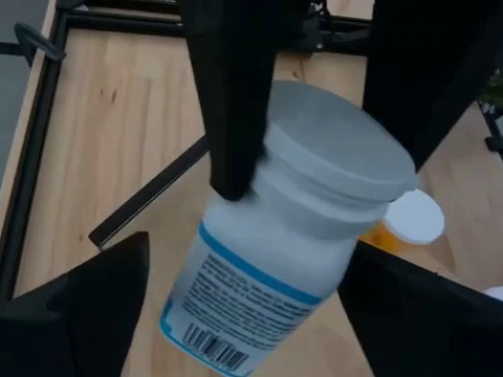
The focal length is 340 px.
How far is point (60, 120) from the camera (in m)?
0.47
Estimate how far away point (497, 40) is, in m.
0.07
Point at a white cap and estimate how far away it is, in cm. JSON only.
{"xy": [413, 219], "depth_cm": 23.9}
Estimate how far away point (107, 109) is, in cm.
49.2
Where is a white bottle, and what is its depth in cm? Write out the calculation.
Location: (263, 268)
Endpoints: (211, 198), (344, 269)
Size in pixels = √((344 - 211)² + (269 - 198)²) = 151 px
Physical size ≈ 3.6 cm
Depth = focal length × physical size / size in pixels = 340 × 3.6 / 151 = 8.1 cm
